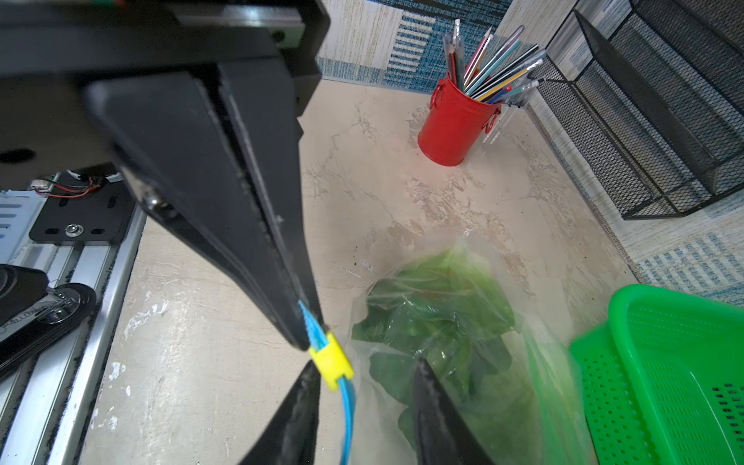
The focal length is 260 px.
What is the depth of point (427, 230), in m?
0.379
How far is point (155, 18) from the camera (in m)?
0.062
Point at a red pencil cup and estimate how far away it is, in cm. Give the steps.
Location: (461, 117)
Edge pixels: (436, 162), (469, 96)
Apparent span = √((469 - 436)² + (162 - 96)²) = 74 px
Physical span ≈ 11.2 cm
Distance from the camera = focal length · physical span / apparent span = 260 · 11.2 / 74 = 39.4 cm
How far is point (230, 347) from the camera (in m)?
0.250
